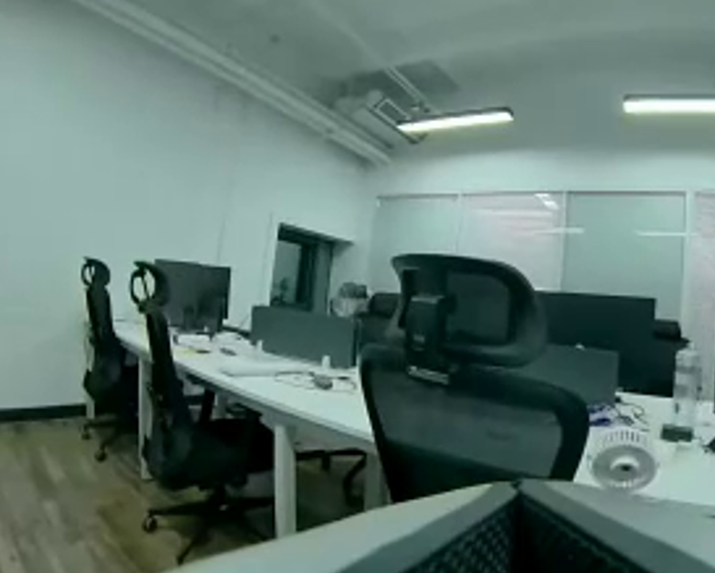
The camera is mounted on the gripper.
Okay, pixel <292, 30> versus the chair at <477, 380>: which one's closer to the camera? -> the chair at <477, 380>
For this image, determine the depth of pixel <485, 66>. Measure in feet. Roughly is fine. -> 12 ft
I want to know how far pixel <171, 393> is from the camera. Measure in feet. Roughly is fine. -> 5 ft
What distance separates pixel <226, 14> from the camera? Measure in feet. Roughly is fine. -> 10 ft
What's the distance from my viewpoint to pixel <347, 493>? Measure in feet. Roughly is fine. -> 7 ft
